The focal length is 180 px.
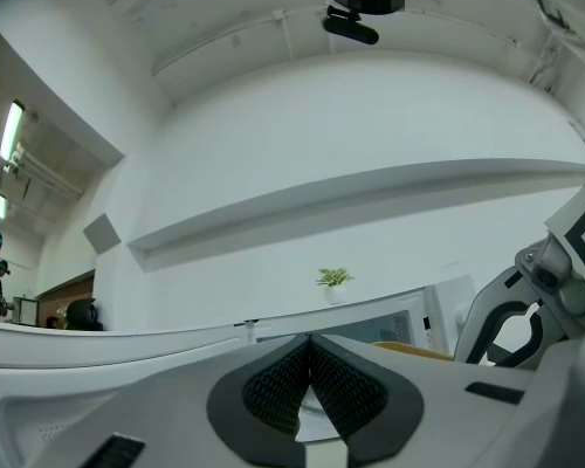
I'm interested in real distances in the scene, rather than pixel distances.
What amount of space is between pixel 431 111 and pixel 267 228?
1.102m

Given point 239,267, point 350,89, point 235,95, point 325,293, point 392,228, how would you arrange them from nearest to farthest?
point 325,293 → point 392,228 → point 239,267 → point 350,89 → point 235,95

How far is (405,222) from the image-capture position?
698 mm

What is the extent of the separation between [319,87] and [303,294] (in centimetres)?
127.2

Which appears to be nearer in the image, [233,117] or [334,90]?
[334,90]

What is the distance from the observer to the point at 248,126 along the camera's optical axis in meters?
0.963

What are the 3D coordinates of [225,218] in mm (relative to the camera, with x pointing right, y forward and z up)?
(-330, 849, 79)

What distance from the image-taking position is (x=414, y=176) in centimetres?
68.6

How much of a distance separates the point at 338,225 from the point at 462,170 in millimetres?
710

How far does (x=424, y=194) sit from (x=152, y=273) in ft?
5.228

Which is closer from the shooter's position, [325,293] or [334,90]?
[325,293]

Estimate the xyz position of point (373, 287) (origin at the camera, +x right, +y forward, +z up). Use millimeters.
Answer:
(322, 639, -212)

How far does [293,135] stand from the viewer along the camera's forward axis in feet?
2.733

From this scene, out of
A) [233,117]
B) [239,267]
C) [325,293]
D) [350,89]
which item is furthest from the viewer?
[233,117]

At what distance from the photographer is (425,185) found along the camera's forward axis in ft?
2.404

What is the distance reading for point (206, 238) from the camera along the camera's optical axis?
0.928m

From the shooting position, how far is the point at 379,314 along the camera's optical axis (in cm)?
26.9

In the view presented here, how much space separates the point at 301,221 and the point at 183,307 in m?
0.759

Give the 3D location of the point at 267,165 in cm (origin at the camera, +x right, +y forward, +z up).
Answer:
(-11.7, 78.9, 31.4)

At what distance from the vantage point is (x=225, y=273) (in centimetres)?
82.4

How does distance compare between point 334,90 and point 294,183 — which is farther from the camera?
point 334,90

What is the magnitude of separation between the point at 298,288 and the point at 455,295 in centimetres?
56.4

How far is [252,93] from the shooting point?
1165mm
